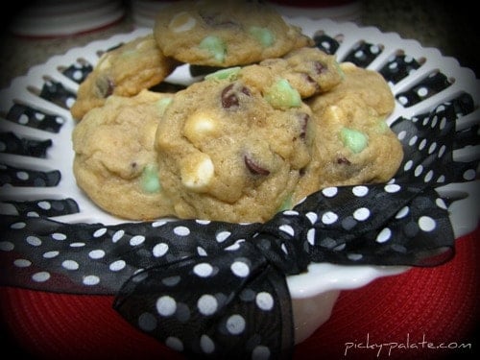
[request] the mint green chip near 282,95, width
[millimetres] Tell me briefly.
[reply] About 11 millimeters.
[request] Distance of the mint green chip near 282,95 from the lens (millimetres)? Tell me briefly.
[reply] Estimated at 278 millimeters.
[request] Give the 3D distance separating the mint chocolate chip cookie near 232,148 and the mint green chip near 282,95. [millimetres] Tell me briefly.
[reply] About 30 millimeters, straight-line.
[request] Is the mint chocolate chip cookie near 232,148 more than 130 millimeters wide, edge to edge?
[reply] No.
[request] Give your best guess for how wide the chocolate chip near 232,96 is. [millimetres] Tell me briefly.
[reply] Roughly 10 millimeters.
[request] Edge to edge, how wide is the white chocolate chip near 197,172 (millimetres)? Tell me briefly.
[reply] Around 12 millimeters, I'd say.
